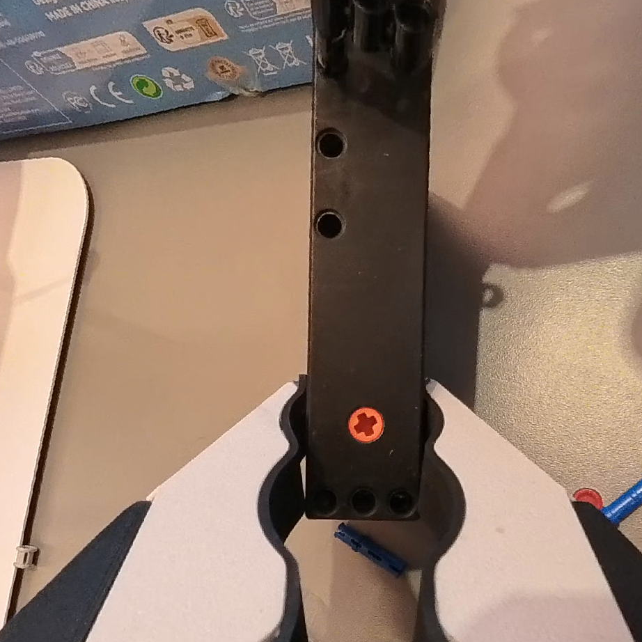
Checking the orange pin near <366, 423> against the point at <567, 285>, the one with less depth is the orange pin near <366, 423>.
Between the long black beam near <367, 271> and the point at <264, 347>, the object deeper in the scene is the point at <264, 347>.
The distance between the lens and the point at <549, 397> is 15 centimeters.
